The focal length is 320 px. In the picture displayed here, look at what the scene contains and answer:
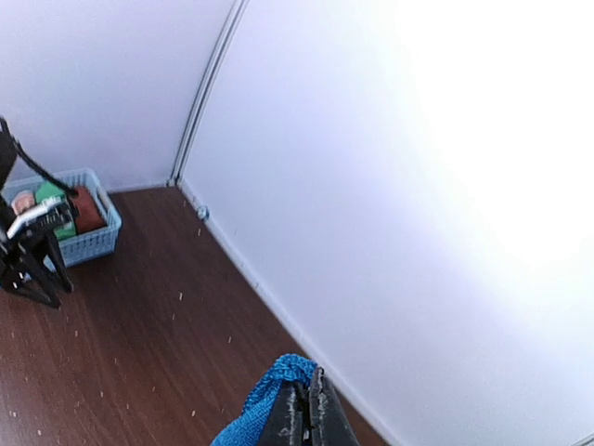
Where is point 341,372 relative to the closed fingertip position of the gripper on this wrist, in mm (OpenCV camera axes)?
(87, 285, 558)

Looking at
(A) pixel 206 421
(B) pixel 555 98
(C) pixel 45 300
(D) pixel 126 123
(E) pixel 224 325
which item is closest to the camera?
(C) pixel 45 300

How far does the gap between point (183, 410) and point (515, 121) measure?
27.80 inches

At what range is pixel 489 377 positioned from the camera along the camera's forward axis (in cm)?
44.4

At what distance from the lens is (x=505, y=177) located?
0.408 m

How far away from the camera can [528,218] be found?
0.391m

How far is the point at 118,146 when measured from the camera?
0.732m

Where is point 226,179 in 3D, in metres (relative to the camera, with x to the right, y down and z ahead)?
(-0.193, -0.107, 0.798)

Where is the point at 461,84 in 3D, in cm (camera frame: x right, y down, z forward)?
(25.5, -21.8, 42.5)

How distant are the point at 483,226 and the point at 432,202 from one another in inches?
3.66

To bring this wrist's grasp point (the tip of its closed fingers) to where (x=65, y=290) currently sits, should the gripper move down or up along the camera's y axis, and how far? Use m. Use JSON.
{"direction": "down", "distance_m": 0.038}

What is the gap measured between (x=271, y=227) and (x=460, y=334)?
1.517 ft

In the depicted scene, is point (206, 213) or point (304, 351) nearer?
point (304, 351)

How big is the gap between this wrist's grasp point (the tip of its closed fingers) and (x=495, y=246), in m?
0.453

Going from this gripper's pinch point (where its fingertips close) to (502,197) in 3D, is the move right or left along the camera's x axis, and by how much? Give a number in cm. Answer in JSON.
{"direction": "right", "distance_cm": 30.6}

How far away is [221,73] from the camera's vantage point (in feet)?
2.506

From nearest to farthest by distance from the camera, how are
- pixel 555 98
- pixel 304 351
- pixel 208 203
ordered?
pixel 555 98, pixel 304 351, pixel 208 203

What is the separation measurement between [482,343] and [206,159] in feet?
2.607

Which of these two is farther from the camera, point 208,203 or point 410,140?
point 208,203

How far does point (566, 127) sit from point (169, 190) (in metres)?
0.930

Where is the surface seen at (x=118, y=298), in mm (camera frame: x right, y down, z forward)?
(-362, 153, 538)

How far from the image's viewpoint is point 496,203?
422 mm

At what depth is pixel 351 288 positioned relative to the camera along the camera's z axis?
0.609 m

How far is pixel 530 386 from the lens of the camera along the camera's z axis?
395mm

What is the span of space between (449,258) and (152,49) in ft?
2.529

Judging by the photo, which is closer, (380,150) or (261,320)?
(380,150)

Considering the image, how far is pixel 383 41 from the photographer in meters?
0.491
